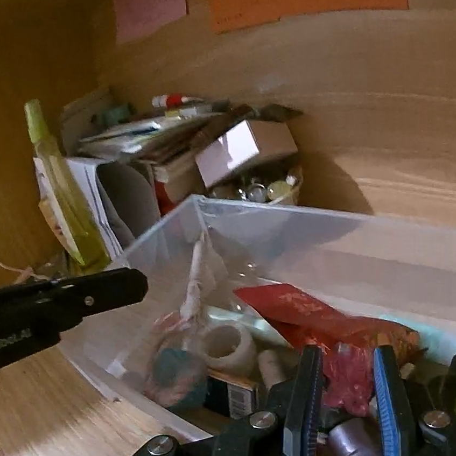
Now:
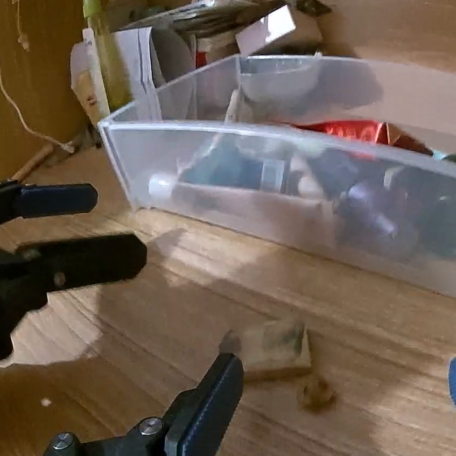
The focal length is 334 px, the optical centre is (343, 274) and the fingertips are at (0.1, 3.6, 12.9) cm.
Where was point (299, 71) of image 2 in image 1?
[269, 211]
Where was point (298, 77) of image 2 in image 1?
[269, 215]
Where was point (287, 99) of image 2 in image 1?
[260, 237]
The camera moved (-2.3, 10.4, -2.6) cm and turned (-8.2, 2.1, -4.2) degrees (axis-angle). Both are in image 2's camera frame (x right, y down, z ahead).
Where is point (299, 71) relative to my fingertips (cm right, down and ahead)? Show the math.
In image 1: (269, 211)
Lens distortion: too large to triangulate
Estimated depth: about 25.5 cm
Right of the camera: about -3.9 cm
Down from the camera: about -18.1 cm
Offset = (right, down, depth) - fingertips = (-3.9, -18.1, 25.5) - (0.1, 3.6, 12.9) = (-4.0, -21.7, 12.6) cm
Between the fingers? no
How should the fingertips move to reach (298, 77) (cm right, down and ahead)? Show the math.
In image 1: (269, 215)
Lens distortion: too large to triangulate
Estimated depth: about 25.9 cm
Right of the camera: about -4.1 cm
Down from the camera: about -17.6 cm
Offset = (right, down, depth) - fingertips = (-4.1, -17.6, 25.9) - (0.1, 3.6, 12.9) = (-4.2, -21.2, 13.0) cm
Between the fingers? no
